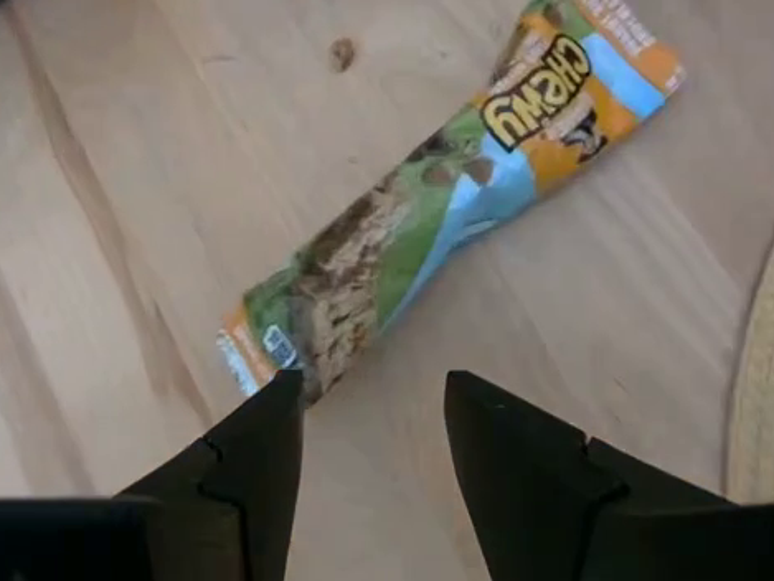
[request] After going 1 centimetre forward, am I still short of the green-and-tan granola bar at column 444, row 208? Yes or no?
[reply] Yes
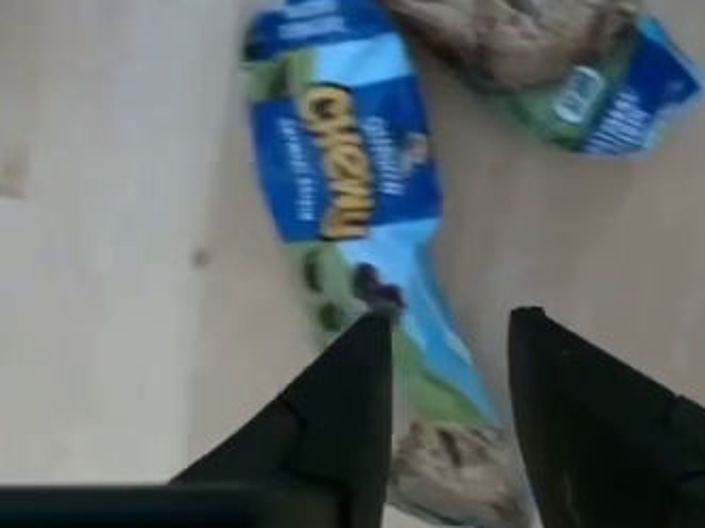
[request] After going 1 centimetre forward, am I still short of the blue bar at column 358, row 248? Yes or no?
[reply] Yes
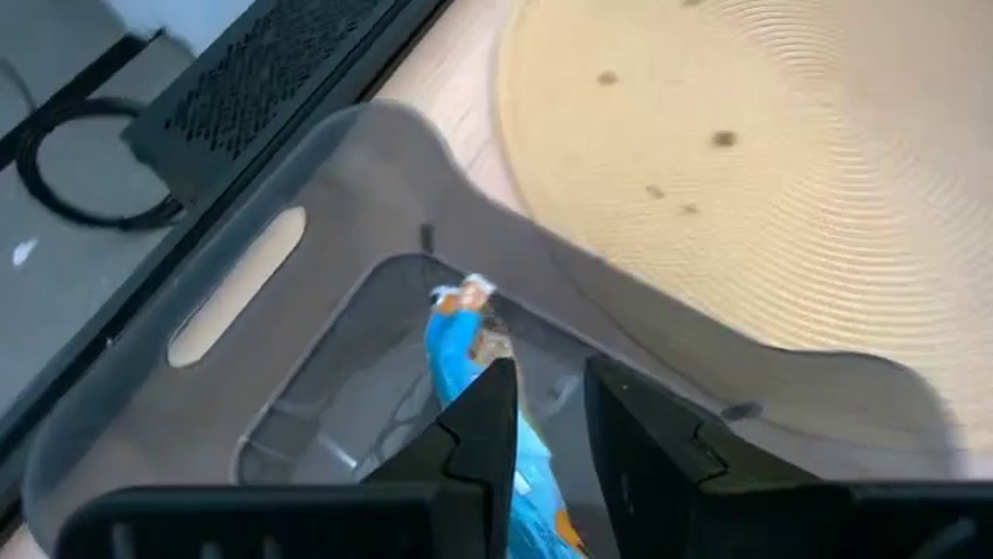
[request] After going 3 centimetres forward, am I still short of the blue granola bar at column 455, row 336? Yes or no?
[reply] Yes
